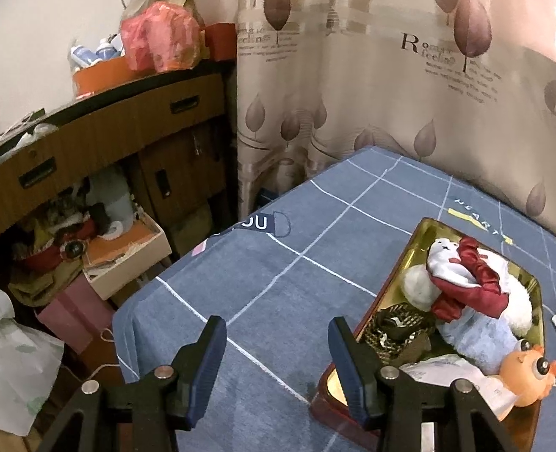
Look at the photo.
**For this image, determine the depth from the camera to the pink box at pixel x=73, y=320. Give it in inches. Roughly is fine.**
24 inches

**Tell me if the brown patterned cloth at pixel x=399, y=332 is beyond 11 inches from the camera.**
No

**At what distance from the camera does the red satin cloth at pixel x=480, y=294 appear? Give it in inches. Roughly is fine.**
5 inches

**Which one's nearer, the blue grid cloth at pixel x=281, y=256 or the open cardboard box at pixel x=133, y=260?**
The blue grid cloth

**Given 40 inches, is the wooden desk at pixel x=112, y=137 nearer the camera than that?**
Yes

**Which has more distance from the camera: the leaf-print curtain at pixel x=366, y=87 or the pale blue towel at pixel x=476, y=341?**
The leaf-print curtain

